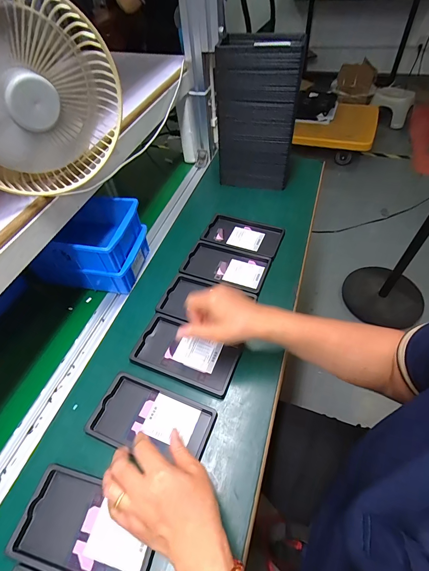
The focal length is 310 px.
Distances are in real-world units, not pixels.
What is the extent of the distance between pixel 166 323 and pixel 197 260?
16.1cm

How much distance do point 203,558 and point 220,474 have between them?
111 mm

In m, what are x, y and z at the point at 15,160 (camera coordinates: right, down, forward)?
(-0.228, -0.142, 0.350)

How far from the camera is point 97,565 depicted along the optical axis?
13.34 inches

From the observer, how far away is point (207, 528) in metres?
0.29

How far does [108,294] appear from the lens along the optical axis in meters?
0.57

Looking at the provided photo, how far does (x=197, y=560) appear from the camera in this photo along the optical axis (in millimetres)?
277

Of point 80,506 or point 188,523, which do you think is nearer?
point 188,523

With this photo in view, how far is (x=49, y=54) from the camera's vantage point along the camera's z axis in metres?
0.35

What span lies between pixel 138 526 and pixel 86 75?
50.6 centimetres

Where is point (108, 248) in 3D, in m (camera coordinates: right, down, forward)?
(-0.166, -0.058, 0.482)

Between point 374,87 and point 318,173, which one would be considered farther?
point 374,87

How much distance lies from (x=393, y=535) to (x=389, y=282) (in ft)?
4.18

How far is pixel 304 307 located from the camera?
141.0 centimetres

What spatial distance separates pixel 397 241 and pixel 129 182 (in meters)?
0.97

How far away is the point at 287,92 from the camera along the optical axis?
580 mm

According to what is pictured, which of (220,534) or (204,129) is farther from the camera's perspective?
(204,129)

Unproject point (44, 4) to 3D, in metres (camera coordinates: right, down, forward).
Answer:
(-0.171, -0.283, 0.308)

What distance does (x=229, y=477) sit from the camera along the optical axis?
384 millimetres

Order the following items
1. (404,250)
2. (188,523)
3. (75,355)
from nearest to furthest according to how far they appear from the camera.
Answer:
(188,523)
(75,355)
(404,250)

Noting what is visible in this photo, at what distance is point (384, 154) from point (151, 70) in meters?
1.81

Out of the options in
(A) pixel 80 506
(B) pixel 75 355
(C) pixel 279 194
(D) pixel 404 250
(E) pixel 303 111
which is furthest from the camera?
(E) pixel 303 111

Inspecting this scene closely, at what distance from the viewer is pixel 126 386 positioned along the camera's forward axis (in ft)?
1.52
